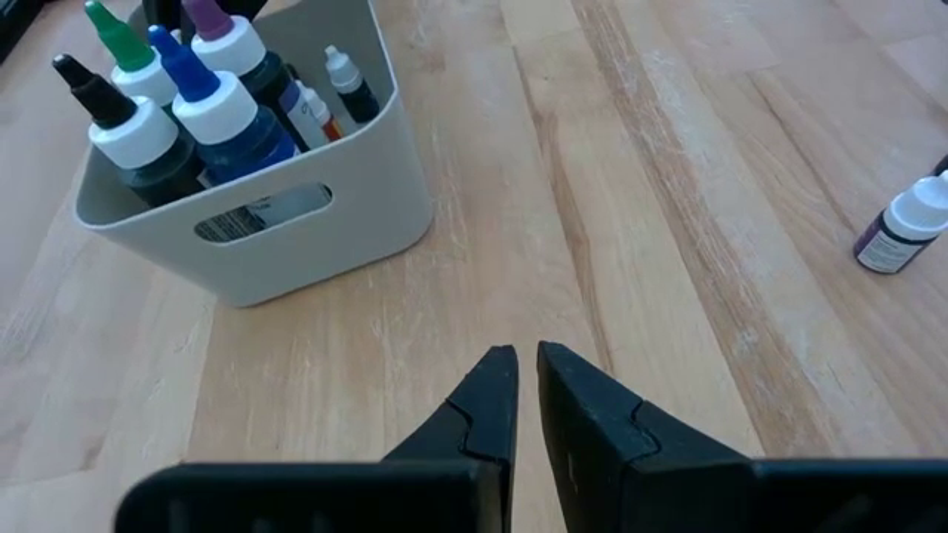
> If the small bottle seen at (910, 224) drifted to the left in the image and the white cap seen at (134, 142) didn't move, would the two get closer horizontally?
yes
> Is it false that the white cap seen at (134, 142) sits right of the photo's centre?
yes
